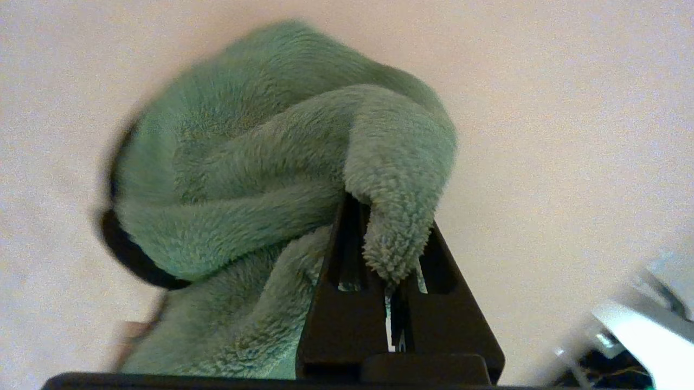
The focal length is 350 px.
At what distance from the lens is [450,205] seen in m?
0.166

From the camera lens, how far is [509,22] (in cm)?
16.8

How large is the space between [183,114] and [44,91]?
0.090m

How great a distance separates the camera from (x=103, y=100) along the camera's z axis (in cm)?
18.8

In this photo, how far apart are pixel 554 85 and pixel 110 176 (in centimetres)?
22.6

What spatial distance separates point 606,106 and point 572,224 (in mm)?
57

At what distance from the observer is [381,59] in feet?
0.569

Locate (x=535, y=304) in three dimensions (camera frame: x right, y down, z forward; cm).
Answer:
(8.5, 4.8, 15.9)

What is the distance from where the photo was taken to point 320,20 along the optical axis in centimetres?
17.8

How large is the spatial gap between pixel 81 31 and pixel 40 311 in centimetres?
15.3

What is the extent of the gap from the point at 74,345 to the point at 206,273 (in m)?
0.084

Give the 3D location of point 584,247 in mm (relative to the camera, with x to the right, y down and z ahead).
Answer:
(107, 22, 159)

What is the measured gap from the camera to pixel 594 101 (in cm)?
16.1

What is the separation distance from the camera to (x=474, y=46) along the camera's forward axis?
6.64 inches

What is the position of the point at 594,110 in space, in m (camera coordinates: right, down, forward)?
(0.114, -0.041, 0.161)

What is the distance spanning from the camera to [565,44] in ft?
0.539

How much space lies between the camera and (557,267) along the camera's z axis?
159mm

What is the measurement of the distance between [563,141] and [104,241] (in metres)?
0.232
